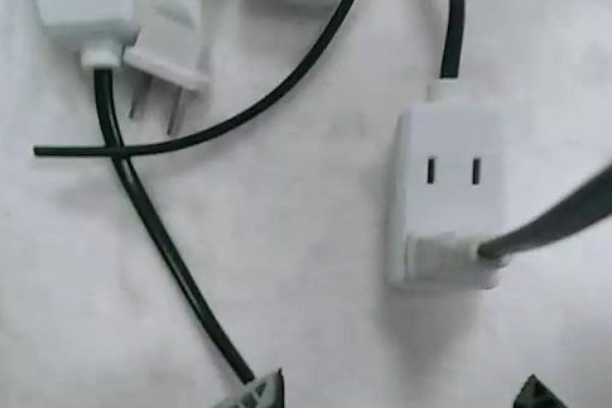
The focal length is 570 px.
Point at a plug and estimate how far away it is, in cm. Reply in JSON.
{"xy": [446, 204], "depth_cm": 15.2}
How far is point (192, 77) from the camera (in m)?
0.162
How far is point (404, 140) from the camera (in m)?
0.155
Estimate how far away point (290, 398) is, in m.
0.179
